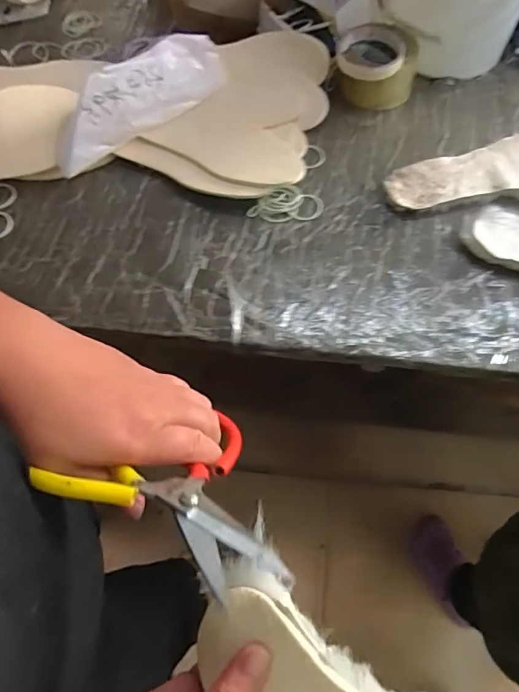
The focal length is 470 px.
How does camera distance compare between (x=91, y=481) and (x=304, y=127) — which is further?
(x=304, y=127)

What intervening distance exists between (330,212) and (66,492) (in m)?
0.43

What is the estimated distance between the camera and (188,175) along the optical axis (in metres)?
0.59

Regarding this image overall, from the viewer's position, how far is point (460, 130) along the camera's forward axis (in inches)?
24.00

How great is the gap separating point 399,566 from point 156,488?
0.96 metres

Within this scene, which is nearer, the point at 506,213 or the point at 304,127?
the point at 506,213

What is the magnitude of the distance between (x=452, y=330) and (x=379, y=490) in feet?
2.55

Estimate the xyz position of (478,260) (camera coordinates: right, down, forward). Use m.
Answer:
(0.262, -0.105, 0.519)

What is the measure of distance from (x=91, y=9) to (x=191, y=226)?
469mm

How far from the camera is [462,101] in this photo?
627mm

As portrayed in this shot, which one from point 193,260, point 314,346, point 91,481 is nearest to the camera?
point 91,481

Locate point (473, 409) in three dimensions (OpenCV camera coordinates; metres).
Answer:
(0.482, 0.135, 1.000)

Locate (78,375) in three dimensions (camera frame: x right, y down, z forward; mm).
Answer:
(-102, 14, 290)

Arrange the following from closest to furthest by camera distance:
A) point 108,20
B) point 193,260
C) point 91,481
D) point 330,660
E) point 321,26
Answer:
point 330,660 < point 91,481 < point 193,260 < point 321,26 < point 108,20

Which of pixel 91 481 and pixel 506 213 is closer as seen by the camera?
pixel 91 481

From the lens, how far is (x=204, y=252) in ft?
1.84

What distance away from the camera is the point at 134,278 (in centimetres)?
55.5

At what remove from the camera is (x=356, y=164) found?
601mm

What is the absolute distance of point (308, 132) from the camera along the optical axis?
24.35 inches

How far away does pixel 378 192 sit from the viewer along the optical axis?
573 mm

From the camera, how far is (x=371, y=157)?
0.61 meters

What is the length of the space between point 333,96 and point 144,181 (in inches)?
11.63

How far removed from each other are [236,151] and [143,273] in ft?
0.67
